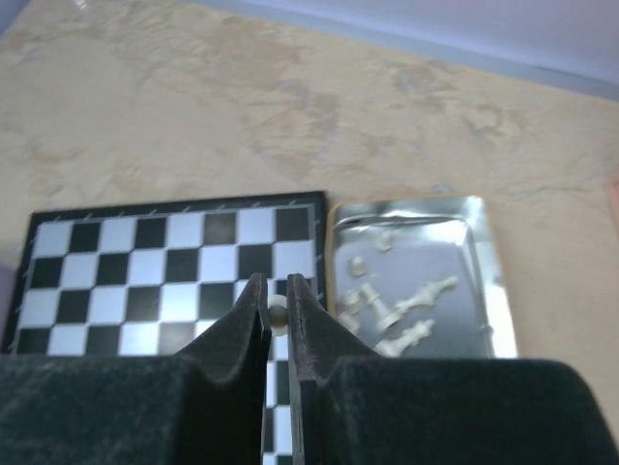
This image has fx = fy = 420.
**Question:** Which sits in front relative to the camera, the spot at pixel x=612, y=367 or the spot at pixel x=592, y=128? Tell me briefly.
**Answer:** The spot at pixel x=612, y=367, by the look of it.

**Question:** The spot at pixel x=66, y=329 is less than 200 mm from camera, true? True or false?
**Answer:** false

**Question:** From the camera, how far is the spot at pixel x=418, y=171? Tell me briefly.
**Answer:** Estimated at 384 mm.

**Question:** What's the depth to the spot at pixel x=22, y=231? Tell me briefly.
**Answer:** Depth: 391 mm.

